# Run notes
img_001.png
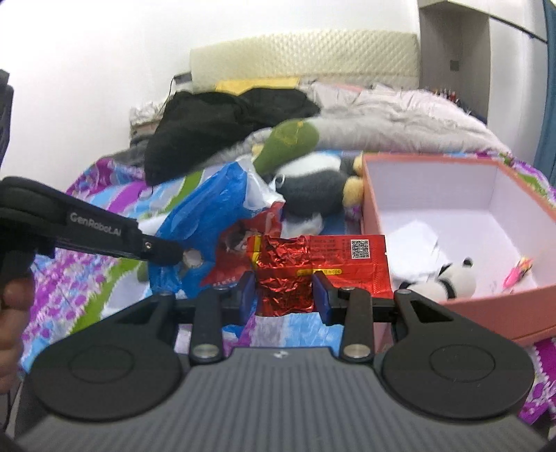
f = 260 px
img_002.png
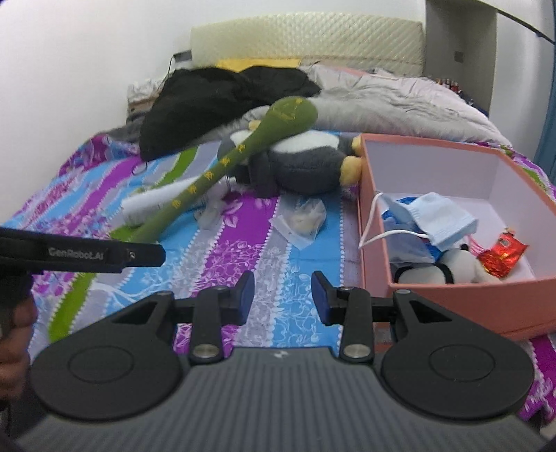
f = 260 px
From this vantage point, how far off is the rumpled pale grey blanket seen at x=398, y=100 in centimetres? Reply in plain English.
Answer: The rumpled pale grey blanket seen at x=398, y=100 appears at a camera distance of 85.0 cm.
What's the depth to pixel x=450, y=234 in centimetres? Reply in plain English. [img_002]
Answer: Relative to the camera, pixel x=450, y=234 sits at a depth of 22.3 cm.
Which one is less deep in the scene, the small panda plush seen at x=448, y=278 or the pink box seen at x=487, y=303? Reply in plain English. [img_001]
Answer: Out of the small panda plush seen at x=448, y=278 and the pink box seen at x=487, y=303, closest to the camera is the pink box.
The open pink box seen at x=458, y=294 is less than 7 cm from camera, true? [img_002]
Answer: Nope
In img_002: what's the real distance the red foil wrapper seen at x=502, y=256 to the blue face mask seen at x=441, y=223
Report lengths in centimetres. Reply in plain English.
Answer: A string stretched from the red foil wrapper seen at x=502, y=256 to the blue face mask seen at x=441, y=223 would measure 18.3 cm.
